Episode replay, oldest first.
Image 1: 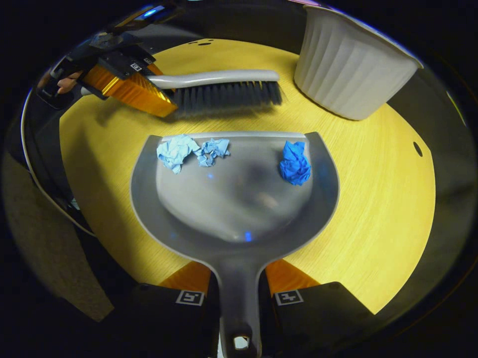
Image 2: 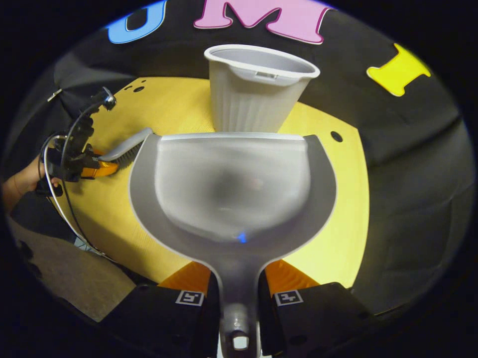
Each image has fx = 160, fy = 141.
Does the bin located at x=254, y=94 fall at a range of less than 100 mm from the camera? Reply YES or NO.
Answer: NO
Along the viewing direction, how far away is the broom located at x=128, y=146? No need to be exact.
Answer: 308 mm
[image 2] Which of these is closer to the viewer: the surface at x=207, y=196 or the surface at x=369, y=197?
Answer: the surface at x=207, y=196
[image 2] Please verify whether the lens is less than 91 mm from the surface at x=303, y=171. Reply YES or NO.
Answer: NO
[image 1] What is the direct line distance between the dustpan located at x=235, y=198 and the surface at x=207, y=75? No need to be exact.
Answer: 171 mm
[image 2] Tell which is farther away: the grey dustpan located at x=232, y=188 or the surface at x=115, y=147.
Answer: the surface at x=115, y=147
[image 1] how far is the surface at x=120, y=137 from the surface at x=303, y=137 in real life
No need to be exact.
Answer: 312 mm
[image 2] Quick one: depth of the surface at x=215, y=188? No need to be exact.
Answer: 165 mm
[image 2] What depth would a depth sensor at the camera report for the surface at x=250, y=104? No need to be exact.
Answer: 255 mm
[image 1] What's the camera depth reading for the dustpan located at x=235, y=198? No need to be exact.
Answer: 170 mm
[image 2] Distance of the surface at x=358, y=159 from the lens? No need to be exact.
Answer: 449 mm
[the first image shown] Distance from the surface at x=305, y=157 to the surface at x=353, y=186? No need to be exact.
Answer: 107 mm
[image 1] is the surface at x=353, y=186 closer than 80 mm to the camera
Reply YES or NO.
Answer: NO
